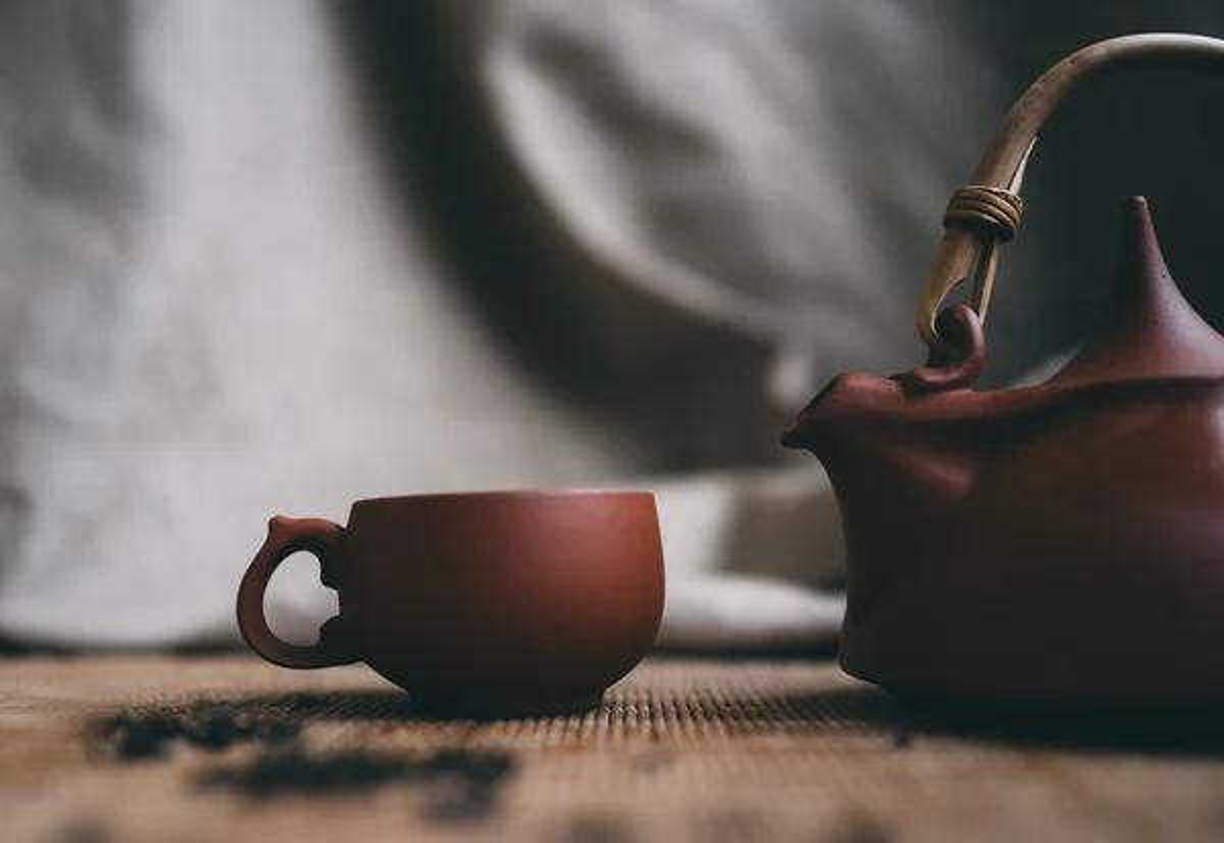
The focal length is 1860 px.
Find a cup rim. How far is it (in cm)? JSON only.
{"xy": [511, 494], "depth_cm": 36.7}
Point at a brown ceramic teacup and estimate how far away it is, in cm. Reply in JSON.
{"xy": [476, 594], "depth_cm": 36.3}
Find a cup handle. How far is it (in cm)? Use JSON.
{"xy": [258, 586], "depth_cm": 39.4}
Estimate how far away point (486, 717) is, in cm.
37.6
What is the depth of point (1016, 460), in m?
0.350
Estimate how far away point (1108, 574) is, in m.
0.336
